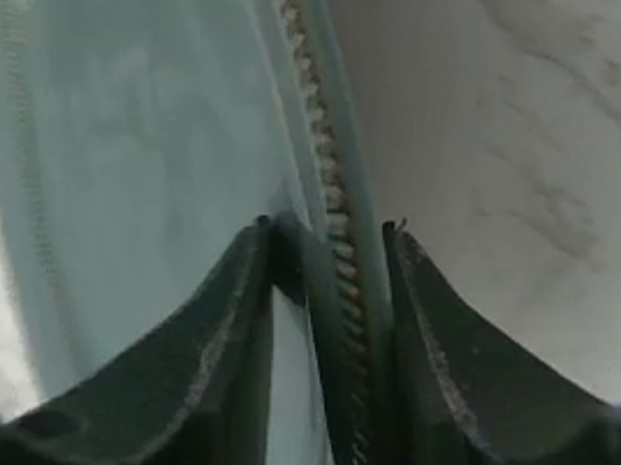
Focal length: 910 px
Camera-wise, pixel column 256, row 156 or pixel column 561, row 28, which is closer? Pixel column 561, row 28.
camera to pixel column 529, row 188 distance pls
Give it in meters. 0.177m.
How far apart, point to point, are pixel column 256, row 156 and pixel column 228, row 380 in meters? 0.109m.
